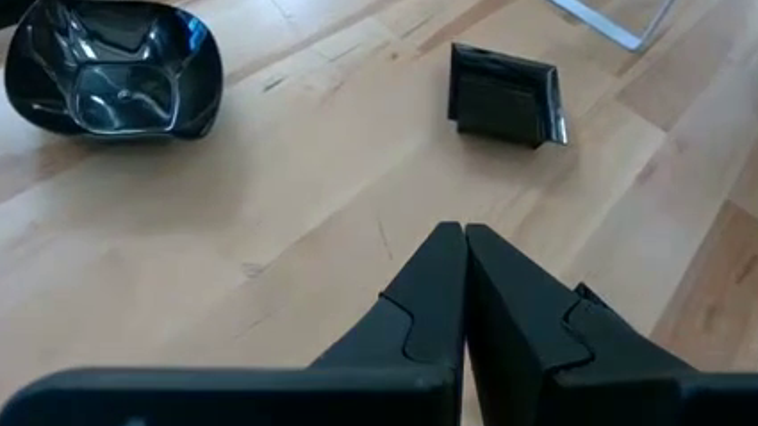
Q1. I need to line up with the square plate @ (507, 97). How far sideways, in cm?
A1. Estimate: 4cm to the right.

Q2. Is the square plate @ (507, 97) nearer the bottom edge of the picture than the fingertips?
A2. No.

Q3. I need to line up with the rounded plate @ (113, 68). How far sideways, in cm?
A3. Estimate: 15cm to the left.

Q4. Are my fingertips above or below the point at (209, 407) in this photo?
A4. The fingertips appear above the point at (209, 407) in the photo.

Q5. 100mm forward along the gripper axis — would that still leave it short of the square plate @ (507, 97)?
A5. Yes.

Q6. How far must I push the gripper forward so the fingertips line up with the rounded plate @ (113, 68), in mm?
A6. The rounded plate @ (113, 68) is 157mm ahead.

